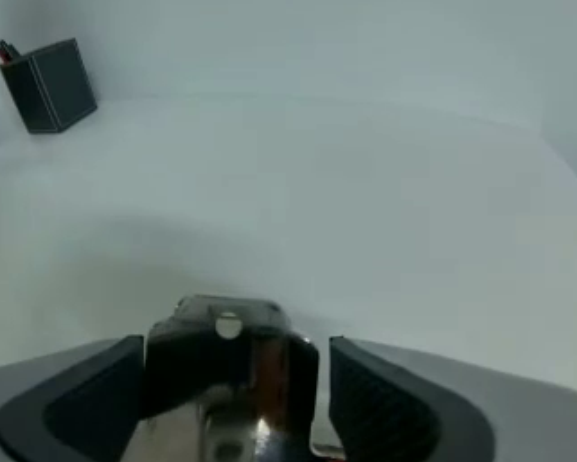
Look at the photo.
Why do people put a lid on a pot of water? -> A lid traps heat so the water boils faster.
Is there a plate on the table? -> No, there is no plate on the table.
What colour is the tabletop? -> The tabletop is white.
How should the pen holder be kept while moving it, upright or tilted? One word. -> Upright
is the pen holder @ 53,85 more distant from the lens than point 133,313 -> yes
